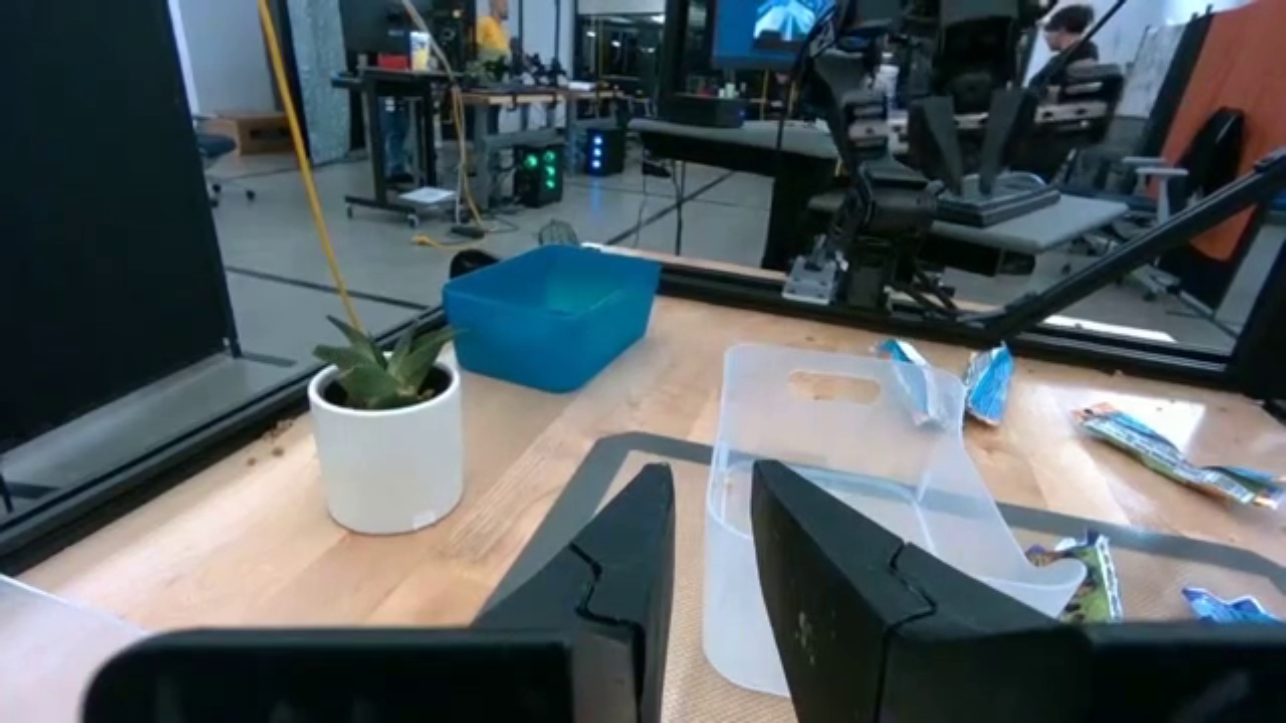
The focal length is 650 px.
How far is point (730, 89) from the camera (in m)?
1.191
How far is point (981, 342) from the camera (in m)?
0.678
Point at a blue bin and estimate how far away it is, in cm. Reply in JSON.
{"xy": [515, 348], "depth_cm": 51.6}
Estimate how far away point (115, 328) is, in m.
1.695
